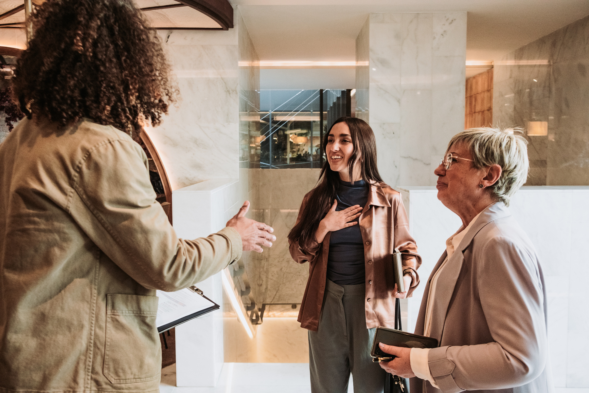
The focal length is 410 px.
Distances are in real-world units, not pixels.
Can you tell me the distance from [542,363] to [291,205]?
6.55m

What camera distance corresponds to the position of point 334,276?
199 cm

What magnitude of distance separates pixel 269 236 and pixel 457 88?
3700 millimetres

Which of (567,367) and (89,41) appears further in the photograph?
(567,367)

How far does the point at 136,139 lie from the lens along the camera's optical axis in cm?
413

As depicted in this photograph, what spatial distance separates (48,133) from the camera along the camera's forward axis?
906 mm

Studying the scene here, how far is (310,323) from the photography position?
1.96 meters

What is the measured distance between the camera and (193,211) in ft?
8.87

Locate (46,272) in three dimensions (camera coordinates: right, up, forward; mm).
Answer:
(-532, -163, 876)

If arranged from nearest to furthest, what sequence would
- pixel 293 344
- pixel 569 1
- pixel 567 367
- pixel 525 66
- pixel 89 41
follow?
pixel 89 41
pixel 567 367
pixel 569 1
pixel 525 66
pixel 293 344

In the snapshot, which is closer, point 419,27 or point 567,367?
point 567,367

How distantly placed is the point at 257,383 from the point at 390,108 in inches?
114

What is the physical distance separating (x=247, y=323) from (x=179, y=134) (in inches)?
97.7

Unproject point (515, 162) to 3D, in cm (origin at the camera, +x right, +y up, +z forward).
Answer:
(63, 10, 116)

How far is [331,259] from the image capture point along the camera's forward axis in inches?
79.5

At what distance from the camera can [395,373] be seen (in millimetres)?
1202

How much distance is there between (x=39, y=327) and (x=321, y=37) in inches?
196

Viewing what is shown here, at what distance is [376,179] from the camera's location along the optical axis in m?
2.17

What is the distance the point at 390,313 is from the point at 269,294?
5.89 m

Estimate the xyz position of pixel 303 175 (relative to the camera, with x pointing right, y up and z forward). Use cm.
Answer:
(16, 40, 762)

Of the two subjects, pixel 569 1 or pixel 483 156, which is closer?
pixel 483 156

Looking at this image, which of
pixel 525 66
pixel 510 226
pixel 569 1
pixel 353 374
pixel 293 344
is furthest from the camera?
pixel 293 344

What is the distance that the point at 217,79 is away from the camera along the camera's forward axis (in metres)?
3.94
